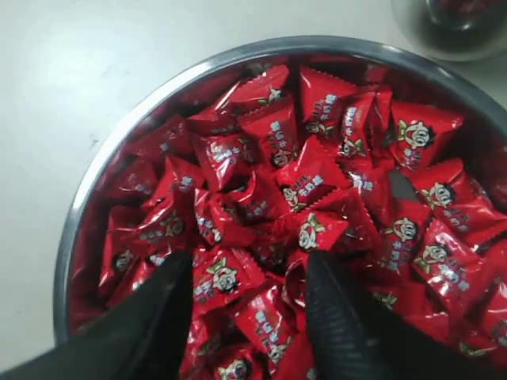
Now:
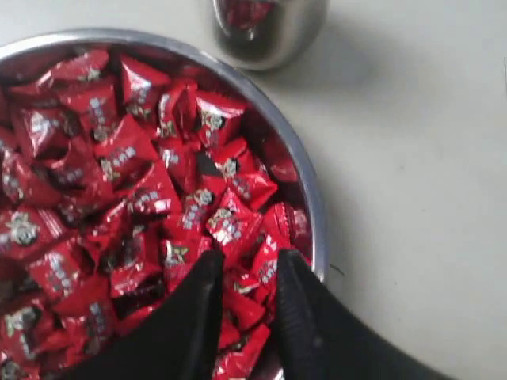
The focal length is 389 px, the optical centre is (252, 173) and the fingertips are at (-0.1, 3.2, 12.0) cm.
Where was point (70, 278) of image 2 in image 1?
[276, 332]
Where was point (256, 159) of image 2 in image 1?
[471, 180]
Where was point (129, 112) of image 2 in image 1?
[309, 130]
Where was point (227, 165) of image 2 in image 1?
[436, 191]
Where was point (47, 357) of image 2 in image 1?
out of view
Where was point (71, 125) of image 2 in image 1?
[250, 150]
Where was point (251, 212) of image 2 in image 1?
[473, 251]
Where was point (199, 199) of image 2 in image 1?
[401, 232]
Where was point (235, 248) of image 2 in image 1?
[459, 299]
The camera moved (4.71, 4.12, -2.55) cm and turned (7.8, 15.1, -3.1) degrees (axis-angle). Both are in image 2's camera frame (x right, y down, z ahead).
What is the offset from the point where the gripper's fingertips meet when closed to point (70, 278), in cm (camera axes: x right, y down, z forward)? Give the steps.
Same point in image 1: (276, 332)
Lens distortion: small
Without the rotation = (276, 332) rotated by (-7.8, -15.1, 3.1) degrees = (159, 401)
Shift in y = 401 - 278 = 123 px
Pixels from centre = 401 - 173 = 228 px
Depth = (focal length * move down - pixels from centre * move ahead) / shift = (389 * 4.12 - 228 * (-2.55)) / 123 = (1602.68 - (-581.4)) / 123 = 2184.08 / 123 = 17.8 cm
Right of the camera = (x - centre x) * depth / focal length = (70 - 252) * 17.8 / 389 = -8.3 cm
Down from the camera = (y - centre y) * depth / focal length = (278 - 173) * 17.8 / 389 = 4.8 cm
Offset = (right, down, depth) - fingertips = (-8.3, 4.8, 17.8) - (-0.1, 3.2, 12.0) = (-8.2, 1.6, 5.8) cm
Would the fingertips close on that exact spot? no
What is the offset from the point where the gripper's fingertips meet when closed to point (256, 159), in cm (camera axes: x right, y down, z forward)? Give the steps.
Same point in image 1: (471, 180)
Lens distortion: small
Without the rotation = (471, 180) rotated by (-7.8, -15.1, 3.1) degrees = (351, 238)
Shift in x = 351 - 256 = 95 px
Pixels from centre = 351 - 252 = 99 px
Depth = (focal length * move right - pixels from centre * move ahead) / shift = (389 * 4.71 - 99 * (-2.55)) / 95 = (1832.19 - (-252.45)) / 95 = 2084.64 / 95 = 21.9 cm
Right of the camera = (x - centre x) * depth / focal length = (256 - 252) * 21.9 / 389 = 0.2 cm
Down from the camera = (y - centre y) * depth / focal length = (159 - 173) * 21.9 / 389 = -0.8 cm
Offset = (right, down, depth) - fingertips = (0.2, -0.8, 21.9) - (-0.1, 3.2, 12.0) = (0.3, -4.0, 9.9) cm
Would the fingertips close on that exact spot? no
